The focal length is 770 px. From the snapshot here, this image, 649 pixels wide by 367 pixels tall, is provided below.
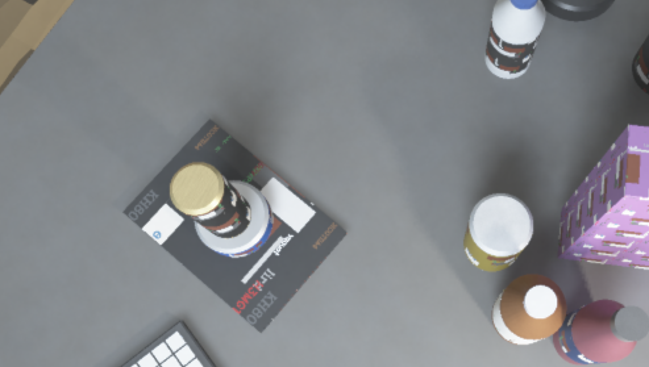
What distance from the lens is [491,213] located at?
778mm

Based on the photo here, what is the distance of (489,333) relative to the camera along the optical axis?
866 millimetres

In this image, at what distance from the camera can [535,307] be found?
71.1 centimetres

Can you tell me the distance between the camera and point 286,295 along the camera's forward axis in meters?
0.897

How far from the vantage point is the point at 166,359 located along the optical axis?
89.1cm

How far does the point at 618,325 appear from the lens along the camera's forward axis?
2.071 ft

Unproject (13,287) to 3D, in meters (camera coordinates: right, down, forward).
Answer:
(-0.361, 0.122, 0.950)

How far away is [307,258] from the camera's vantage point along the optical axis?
2.970 ft

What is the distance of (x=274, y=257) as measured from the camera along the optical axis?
35.84 inches

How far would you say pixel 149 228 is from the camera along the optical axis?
0.938 m
